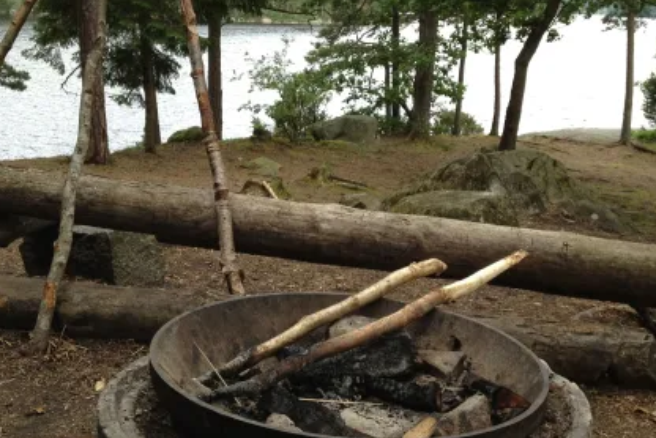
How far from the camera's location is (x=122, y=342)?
4.79m

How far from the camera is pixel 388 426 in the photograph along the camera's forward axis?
8.94ft

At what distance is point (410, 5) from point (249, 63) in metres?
7.14

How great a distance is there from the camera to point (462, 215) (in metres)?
7.19

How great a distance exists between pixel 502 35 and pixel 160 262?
7.73 m

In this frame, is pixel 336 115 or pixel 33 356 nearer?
pixel 33 356

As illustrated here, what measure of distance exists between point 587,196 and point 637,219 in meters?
0.84

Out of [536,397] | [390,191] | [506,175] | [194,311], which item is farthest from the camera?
[390,191]

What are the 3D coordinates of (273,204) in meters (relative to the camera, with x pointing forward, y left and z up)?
(4.76, 0.33, 0.09)

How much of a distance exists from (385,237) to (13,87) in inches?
465

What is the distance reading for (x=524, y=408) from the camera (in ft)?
9.43

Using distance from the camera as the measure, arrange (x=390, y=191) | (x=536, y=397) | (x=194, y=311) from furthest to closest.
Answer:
(x=390, y=191), (x=194, y=311), (x=536, y=397)

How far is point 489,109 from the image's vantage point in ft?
106

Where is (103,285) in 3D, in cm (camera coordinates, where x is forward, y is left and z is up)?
(496, 142, -42)

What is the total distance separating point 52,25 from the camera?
40.9 ft

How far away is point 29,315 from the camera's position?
480 cm

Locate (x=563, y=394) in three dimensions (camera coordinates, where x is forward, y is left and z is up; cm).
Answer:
(314, -95, -71)

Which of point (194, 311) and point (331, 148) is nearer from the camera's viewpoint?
point (194, 311)

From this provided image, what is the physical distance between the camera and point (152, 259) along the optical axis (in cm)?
564

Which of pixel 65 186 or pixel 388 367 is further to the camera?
pixel 65 186

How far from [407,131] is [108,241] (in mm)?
12969

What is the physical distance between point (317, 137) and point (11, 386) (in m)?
12.7

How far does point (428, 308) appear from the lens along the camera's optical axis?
316 centimetres
